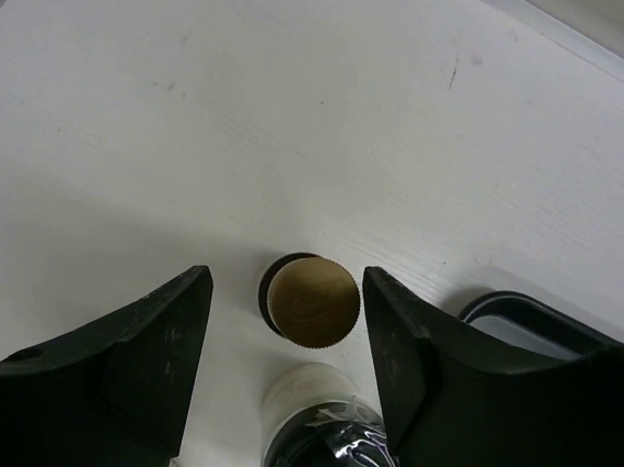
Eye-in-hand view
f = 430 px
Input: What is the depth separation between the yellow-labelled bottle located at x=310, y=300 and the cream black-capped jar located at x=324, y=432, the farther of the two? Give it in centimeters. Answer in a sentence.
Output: Along the optical axis, the cream black-capped jar located at x=324, y=432 is offset behind the yellow-labelled bottle located at x=310, y=300 by 3.7 cm.
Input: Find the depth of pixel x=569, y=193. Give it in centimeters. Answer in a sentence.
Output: The depth of pixel x=569, y=193 is 31.3 cm.
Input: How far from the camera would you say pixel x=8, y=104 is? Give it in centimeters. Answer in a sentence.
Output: Relative to the camera, pixel x=8, y=104 sits at a depth of 27.2 cm.
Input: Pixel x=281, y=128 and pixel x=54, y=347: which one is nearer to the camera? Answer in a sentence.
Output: Of pixel x=281, y=128 and pixel x=54, y=347, the one in front from the camera's view is pixel x=54, y=347.
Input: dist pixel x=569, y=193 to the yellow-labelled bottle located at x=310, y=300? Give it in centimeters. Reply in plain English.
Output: Straight-line distance, pixel x=569, y=193 to the yellow-labelled bottle located at x=310, y=300: 26.4 cm.
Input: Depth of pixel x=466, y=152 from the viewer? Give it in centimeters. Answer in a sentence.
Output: From the look of it, pixel x=466, y=152 is 30.6 cm from the camera.
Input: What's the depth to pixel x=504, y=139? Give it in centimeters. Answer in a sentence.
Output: The estimated depth of pixel x=504, y=139 from the camera is 31.1 cm.
